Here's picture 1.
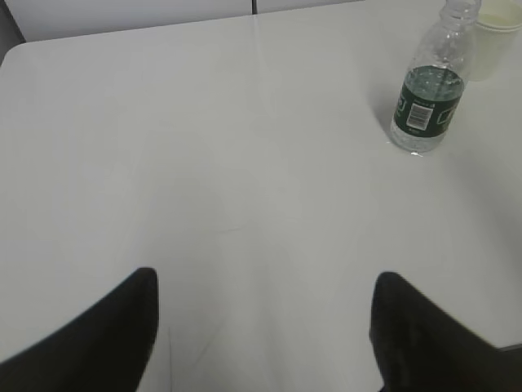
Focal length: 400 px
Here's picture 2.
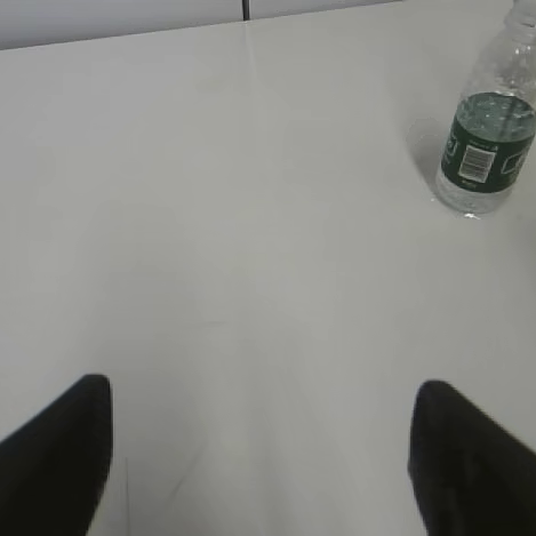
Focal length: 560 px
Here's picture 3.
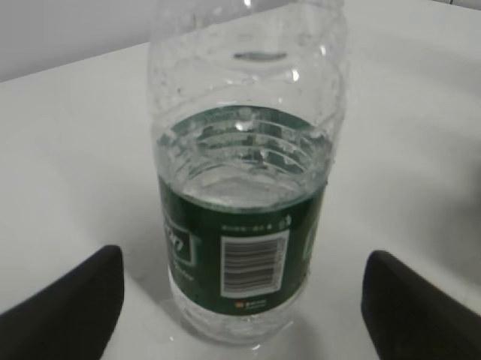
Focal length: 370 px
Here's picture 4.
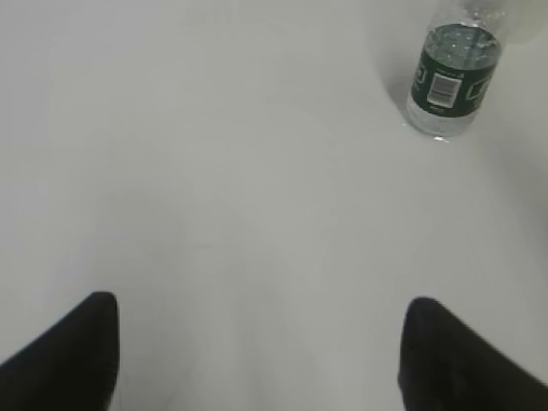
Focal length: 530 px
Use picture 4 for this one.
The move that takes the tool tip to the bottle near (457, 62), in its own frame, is 15 cm to the right, 1 cm up and 33 cm forward.
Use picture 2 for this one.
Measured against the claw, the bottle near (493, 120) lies right.
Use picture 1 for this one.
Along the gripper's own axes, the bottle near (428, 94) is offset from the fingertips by 17 cm to the right, 1 cm up and 32 cm forward.
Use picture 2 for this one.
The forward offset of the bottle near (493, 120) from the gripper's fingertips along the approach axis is 32 cm.
